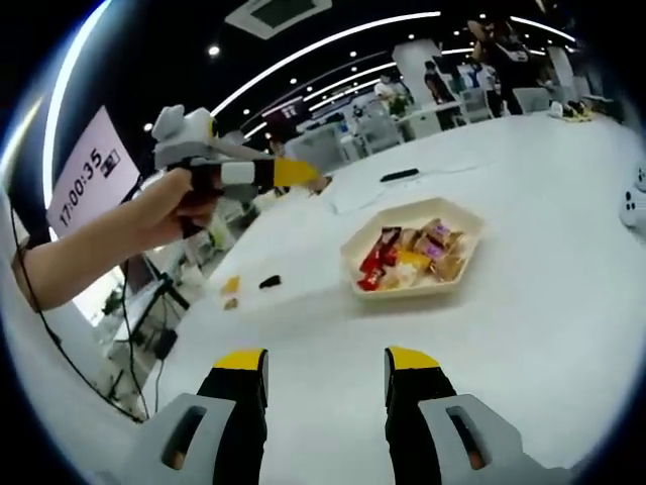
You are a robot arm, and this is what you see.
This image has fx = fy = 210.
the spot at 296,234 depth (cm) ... 58
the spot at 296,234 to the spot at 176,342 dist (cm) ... 45
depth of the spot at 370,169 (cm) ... 78
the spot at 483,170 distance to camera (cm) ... 37
